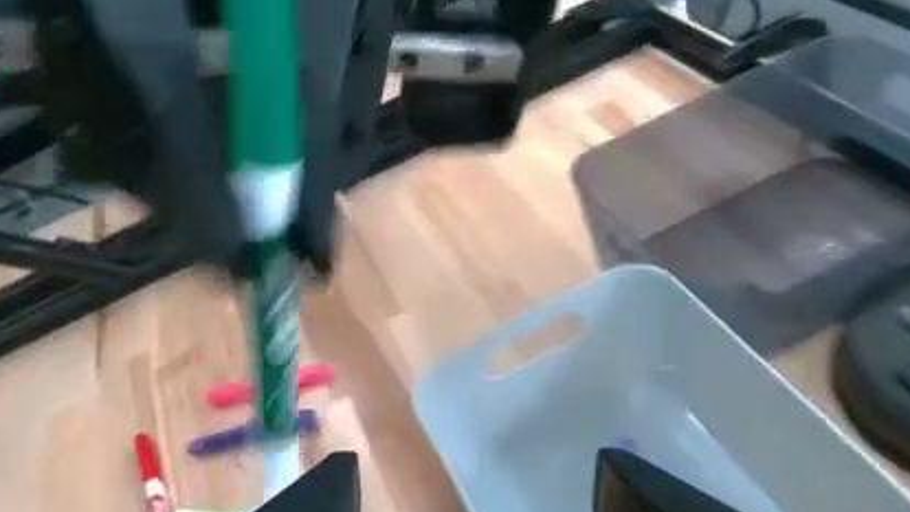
[INFO] wrist-cam TCP alignment to the green marker @ (x=260, y=128) (centimeters): 3.8 to the left / 4.9 up
[INFO] the green marker @ (x=260, y=128) ahead of fingertips along the gripper's pointing direction (centimeters): 3.4
[INFO] side offset from the fingertips to the white bin @ (x=656, y=381) (centimeters): 11.8 to the right
[INFO] the purple marker @ (x=216, y=444) left/right of gripper: left
